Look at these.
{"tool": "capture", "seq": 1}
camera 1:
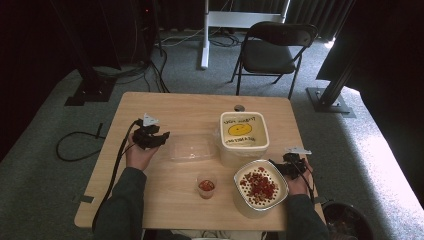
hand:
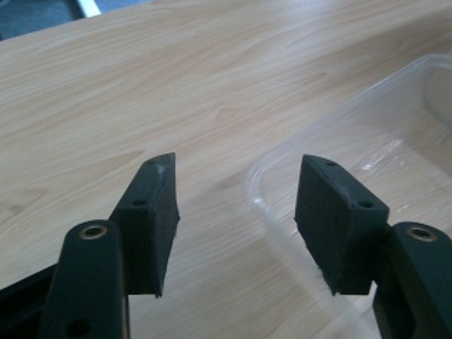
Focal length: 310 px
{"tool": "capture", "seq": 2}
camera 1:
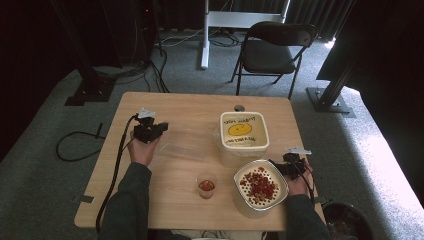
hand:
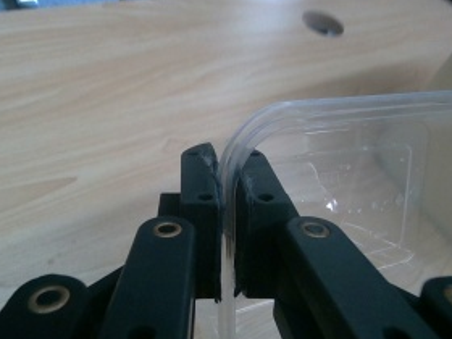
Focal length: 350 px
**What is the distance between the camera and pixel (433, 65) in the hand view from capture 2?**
Estimated at 41.3 cm.

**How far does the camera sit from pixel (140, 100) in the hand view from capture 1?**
The camera is 25.8 cm from pixel (140, 100) in the hand view from capture 1.

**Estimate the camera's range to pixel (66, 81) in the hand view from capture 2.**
About 26.4 cm.

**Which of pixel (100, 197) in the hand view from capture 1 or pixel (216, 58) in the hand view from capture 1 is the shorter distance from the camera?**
pixel (100, 197) in the hand view from capture 1

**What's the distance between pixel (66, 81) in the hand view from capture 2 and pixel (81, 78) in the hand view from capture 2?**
I get 1.2 cm.

